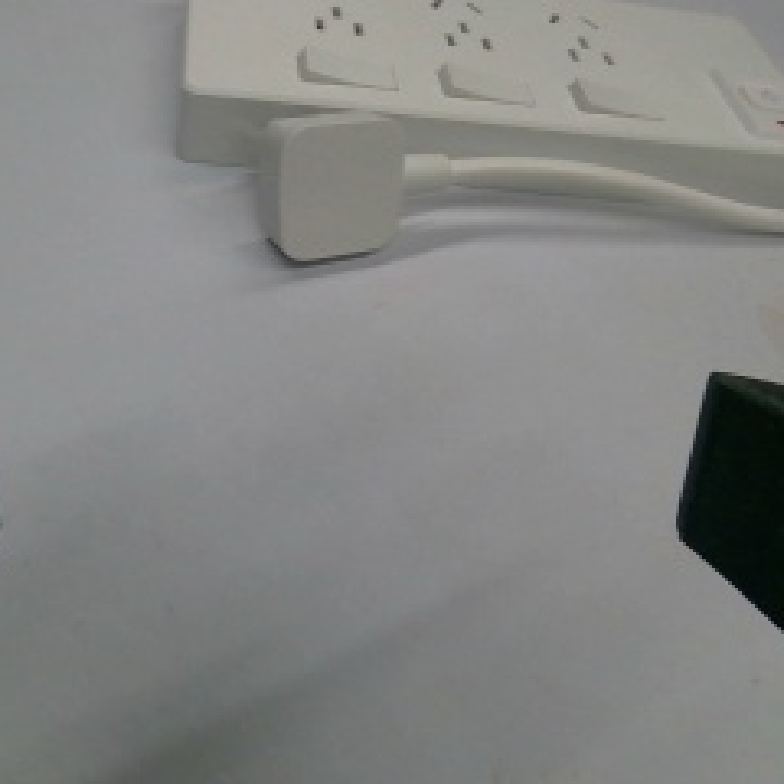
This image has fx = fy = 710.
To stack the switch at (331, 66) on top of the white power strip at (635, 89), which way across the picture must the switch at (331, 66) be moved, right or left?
right
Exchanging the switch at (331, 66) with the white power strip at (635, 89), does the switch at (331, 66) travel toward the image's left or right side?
right
